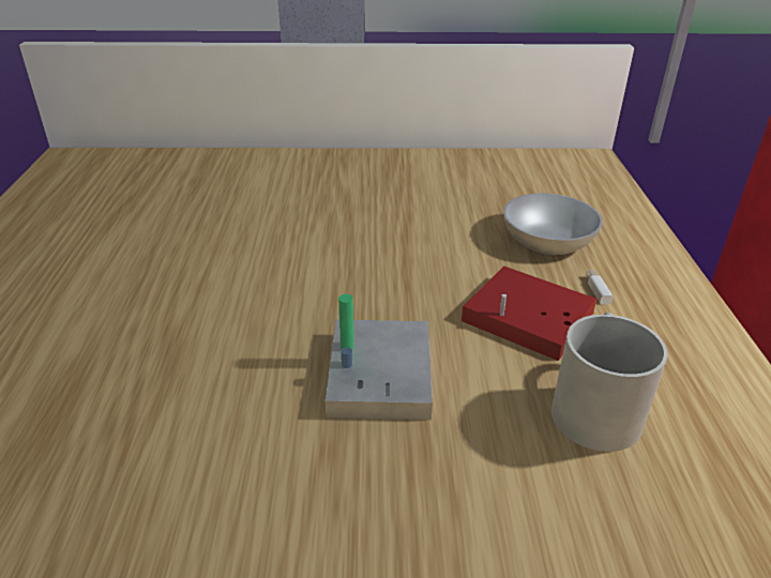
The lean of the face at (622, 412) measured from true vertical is 0 degrees.
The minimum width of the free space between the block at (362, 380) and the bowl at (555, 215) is 204 mm.
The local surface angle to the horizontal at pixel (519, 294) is 0 degrees.
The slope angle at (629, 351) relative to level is 90 degrees.
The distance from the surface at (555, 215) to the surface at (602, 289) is 175 mm.
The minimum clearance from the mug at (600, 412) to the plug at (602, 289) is 114 mm.
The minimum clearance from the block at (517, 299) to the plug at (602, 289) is 20 mm.
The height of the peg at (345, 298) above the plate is 62 mm.
